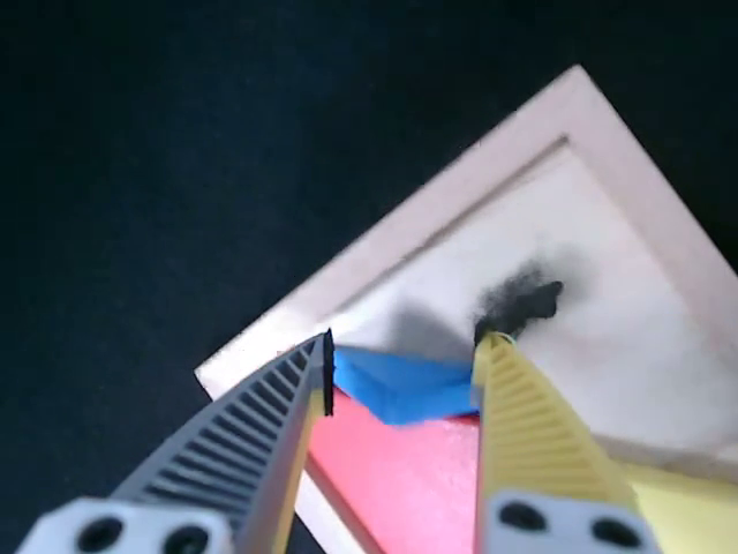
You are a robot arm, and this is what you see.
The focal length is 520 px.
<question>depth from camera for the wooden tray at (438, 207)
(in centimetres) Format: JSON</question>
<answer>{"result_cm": 11.7}</answer>
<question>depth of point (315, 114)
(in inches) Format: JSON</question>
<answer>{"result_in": 4.9}</answer>
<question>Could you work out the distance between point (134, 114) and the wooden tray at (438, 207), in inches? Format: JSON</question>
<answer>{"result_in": 3.2}</answer>
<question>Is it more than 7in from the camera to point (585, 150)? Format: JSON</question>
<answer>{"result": false}</answer>
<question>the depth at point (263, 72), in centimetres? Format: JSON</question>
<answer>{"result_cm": 12.6}</answer>
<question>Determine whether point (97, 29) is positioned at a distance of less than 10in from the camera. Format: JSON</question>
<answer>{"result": true}</answer>
